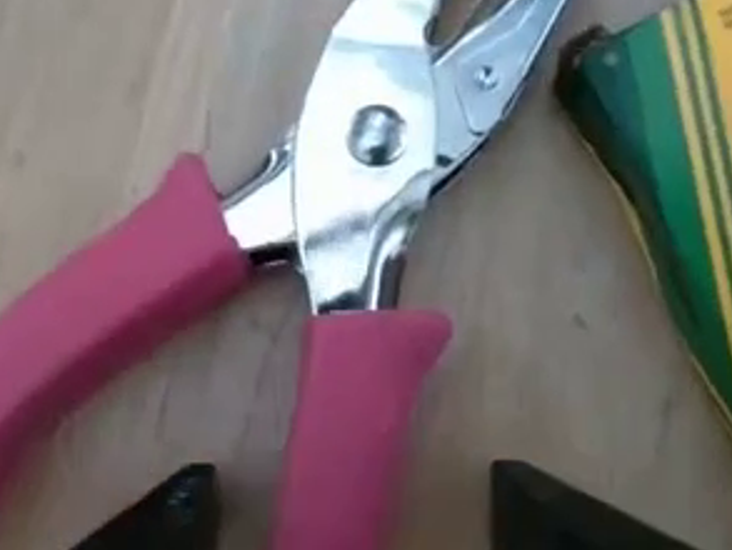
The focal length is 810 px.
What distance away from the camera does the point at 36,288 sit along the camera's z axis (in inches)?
4.00

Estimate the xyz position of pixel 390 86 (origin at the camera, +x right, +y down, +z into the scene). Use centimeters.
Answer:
(0.3, -2.4, 10.8)

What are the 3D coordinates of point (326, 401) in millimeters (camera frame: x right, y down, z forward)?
(-5, 15, 97)

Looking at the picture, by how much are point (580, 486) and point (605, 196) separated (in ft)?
0.134

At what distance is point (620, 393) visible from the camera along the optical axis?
0.117m

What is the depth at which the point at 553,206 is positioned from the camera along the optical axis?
12.0 cm

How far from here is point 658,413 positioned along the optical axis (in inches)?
4.60

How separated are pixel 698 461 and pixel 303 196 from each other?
0.217 ft

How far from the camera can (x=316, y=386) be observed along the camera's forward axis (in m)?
0.098

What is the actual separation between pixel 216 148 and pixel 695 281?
67 millimetres

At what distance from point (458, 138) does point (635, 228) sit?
2.8 cm

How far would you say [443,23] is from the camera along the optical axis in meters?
0.122

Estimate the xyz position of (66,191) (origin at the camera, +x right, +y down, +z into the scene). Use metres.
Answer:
(-0.045, -0.012, 0.117)

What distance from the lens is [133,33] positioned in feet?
0.395

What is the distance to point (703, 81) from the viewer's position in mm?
108

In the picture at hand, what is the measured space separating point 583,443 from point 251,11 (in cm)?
7.9

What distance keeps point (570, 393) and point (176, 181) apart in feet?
0.203

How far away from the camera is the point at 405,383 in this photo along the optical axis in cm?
10.0
